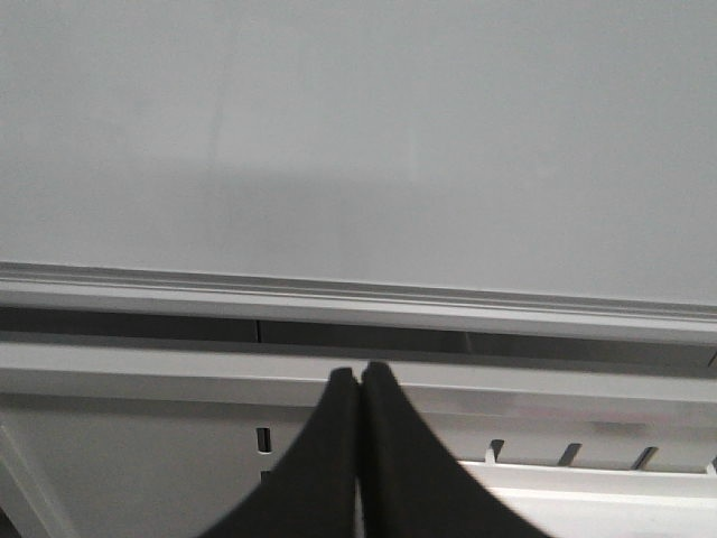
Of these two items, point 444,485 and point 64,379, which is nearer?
point 444,485

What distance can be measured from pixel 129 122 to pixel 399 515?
0.226 meters

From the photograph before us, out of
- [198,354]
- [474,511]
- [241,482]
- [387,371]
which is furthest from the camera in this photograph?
[241,482]

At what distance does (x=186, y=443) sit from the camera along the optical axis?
11.48 inches

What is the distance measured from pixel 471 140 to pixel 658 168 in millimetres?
89

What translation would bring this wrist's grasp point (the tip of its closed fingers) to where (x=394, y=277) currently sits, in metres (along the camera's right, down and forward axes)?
(0.014, -0.023, 0.132)

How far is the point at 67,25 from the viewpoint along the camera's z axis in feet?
0.752

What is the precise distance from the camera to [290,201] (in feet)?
0.819

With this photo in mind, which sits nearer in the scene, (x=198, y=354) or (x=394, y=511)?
(x=394, y=511)

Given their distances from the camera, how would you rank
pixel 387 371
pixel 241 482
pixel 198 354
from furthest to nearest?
pixel 241 482, pixel 198 354, pixel 387 371

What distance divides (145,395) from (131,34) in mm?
163

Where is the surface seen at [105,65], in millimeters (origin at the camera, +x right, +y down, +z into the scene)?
(-109, -81, 235)

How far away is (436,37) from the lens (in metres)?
0.236

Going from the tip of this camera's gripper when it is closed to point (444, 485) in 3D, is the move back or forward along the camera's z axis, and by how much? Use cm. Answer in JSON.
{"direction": "back", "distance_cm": 4.6}

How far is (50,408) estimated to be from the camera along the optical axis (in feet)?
0.888

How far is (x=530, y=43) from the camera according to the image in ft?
0.782

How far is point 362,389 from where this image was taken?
10.0cm

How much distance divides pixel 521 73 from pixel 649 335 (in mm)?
127

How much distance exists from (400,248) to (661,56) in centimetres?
14.2

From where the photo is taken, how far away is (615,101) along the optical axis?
0.248m

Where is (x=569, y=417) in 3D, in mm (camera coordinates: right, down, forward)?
(100, 77, 266)

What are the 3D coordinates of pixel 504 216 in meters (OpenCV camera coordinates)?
(0.066, -0.019, 0.256)

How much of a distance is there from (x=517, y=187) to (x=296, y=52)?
0.116 meters

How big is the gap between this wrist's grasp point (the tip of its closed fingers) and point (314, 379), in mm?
143

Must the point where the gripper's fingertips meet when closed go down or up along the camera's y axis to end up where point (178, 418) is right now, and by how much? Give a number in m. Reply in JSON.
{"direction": "down", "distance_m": 0.049}

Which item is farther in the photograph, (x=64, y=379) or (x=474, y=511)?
(x=64, y=379)

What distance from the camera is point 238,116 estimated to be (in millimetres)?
244
